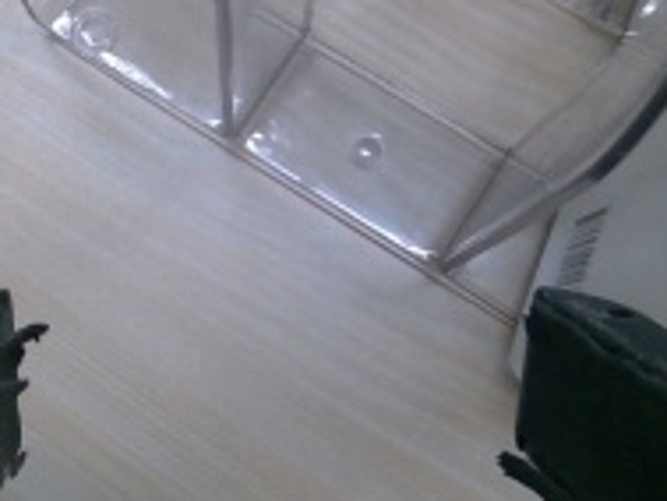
**Give me the range from the camera to the point at x=266, y=361. [cm]**
24.5

**What is the depth value of the point at x=128, y=107 (cm)?**
25.5

**Between the point at x=12, y=5 and the point at x=128, y=107, how far is it (cm)?**
5.7

**How far does the point at x=231, y=234 lie from the point of view of this shot (cm)?**
25.1

**Can you measure the point at x=266, y=361 to the point at x=573, y=54 (cm)?**
14.3

**Estimate the camera's range to the point at x=12, y=5. [cm]**
25.8

**From where this photo was taken, how far away is the point at x=375, y=206 (cm)?**
25.7

**how far apart the point at x=375, y=206 and the point at x=231, y=234
[cm]**
4.8

